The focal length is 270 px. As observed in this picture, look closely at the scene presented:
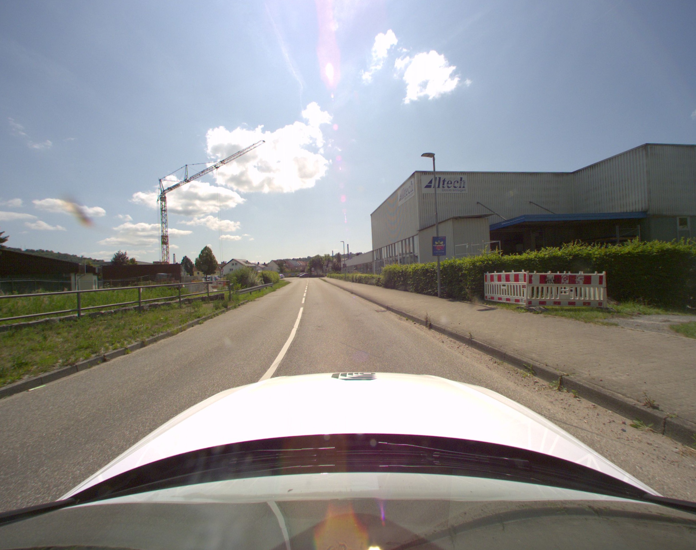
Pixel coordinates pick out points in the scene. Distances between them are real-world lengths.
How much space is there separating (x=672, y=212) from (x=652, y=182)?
2593 mm

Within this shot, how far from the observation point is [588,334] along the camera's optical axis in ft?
16.1

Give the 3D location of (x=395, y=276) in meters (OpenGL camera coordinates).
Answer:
(3.41, -0.08, -19.10)

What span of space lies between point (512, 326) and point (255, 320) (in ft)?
25.0

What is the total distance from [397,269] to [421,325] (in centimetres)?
1097

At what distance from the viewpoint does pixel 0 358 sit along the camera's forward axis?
202 inches

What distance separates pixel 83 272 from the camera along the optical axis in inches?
1508

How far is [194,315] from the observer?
10153 mm

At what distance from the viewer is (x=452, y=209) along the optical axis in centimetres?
2201

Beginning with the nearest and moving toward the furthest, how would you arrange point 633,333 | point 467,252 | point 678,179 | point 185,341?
1. point 633,333
2. point 185,341
3. point 467,252
4. point 678,179

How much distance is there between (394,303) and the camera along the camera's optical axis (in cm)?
1145

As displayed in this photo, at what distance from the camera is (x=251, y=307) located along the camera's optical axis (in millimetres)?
13800

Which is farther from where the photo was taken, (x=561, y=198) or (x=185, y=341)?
(x=561, y=198)

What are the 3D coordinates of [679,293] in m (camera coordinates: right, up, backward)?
(11.45, -0.62, -9.20)

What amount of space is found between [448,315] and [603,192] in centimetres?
2355

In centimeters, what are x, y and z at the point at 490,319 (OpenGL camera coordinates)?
(366, -112, -688)

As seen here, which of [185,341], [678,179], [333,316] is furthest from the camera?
[678,179]

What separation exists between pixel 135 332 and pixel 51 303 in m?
20.2

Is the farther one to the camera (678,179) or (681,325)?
(678,179)

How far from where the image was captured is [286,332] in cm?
712

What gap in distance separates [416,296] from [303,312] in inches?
232

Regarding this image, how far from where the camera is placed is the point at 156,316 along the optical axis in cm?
921

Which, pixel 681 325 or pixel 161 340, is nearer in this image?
pixel 681 325
